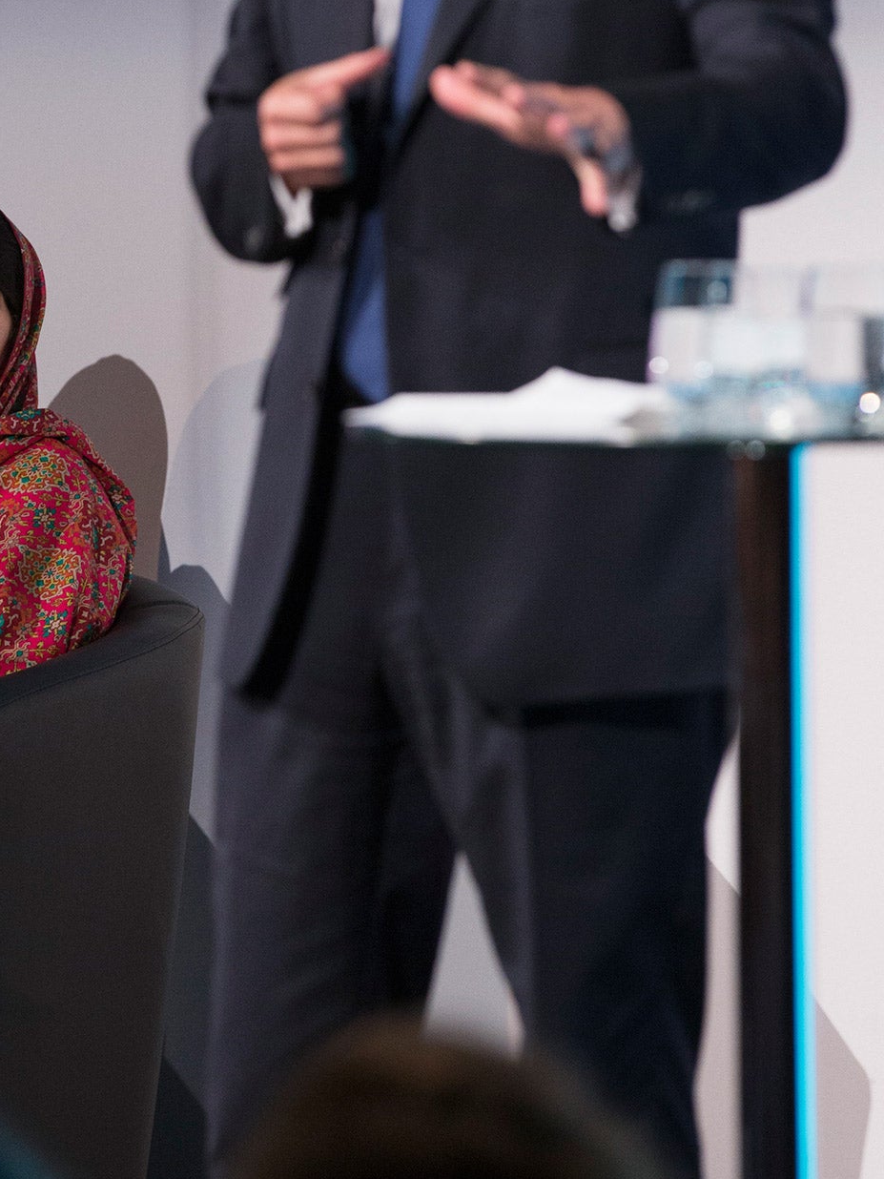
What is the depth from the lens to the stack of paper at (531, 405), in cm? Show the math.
Edge pixels: (348, 411), (670, 415)
Actual span across the view ≈ 25.9 cm
Span in the image = √((670 - 348)² + (415 - 411)²) = 322 px
Focal length ≈ 8980 px
Depth = focal length · actual span / span in the image = 8980 · 25.9 / 322 = 722.3 cm
